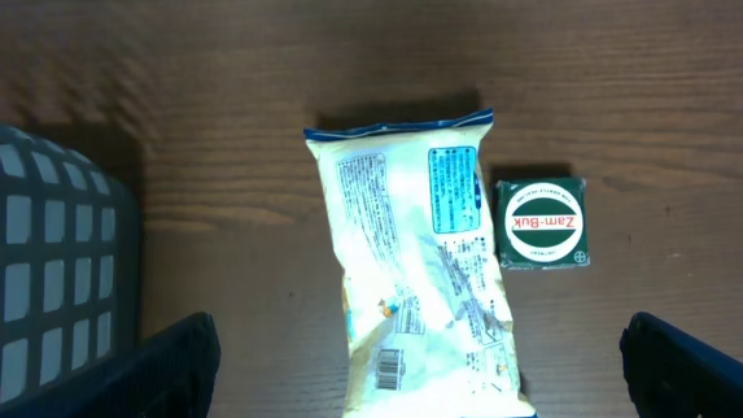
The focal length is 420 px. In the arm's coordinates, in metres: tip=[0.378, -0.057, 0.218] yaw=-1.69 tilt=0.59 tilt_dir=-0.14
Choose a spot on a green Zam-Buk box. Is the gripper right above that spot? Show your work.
Green Zam-Buk box: at (541, 214)
Spot straight below the gripper: (410, 277)
Error right in the picture ≈ 0.092 m
Error up in the picture ≈ 0.043 m
Picture right, in the arm's axes = (cos(yaw), sin(yaw)) = (cos(-1.69), sin(-1.69)) = (-0.119, -0.993)
Picture up, in the arm's axes = (-sin(yaw), cos(yaw)) = (0.993, -0.119)
Move = error right × picture right + error up × picture up = 0.092 × (-0.119, -0.993) + 0.043 × (0.993, -0.119) = (0.032, -0.096) m
Target = tip + move = (0.378, -0.057) + (0.032, -0.096) = (0.410, -0.153) m
Distance to move = √(0.032² + (-0.096)²) = 0.101 m
Lined up (within 0.02 m)? 0.101 ≥ 0.02, so no
